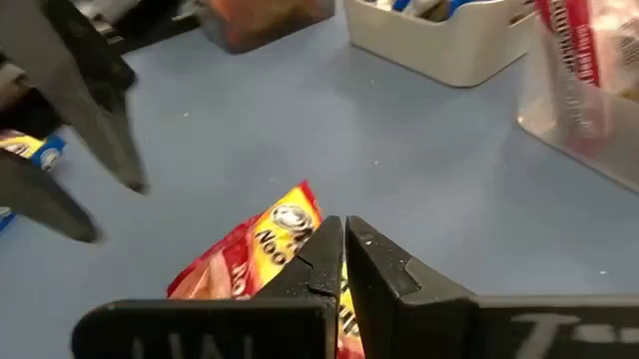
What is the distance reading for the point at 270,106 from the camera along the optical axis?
33.5cm

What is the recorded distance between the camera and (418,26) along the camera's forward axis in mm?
298

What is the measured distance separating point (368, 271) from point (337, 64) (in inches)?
13.30

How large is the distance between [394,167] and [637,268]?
0.494 feet

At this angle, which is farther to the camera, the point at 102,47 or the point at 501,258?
the point at 501,258

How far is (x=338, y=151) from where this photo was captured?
0.274 meters

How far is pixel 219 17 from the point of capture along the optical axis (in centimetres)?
39.1

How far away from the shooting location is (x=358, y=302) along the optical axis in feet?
0.280

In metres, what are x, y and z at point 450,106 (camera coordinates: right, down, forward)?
(0.122, -0.065, 0.296)

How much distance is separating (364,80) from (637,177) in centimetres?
23.1

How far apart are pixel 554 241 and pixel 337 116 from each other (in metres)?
0.194

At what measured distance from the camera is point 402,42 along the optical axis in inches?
12.86

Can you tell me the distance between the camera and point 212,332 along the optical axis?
3.4 cm

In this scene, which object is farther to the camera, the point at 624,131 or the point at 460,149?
the point at 460,149

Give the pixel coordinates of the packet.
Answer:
(266, 248)

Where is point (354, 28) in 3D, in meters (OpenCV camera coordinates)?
(0.043, -0.172, 0.375)

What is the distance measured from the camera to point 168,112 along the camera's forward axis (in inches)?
13.98

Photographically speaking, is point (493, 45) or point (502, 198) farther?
point (493, 45)
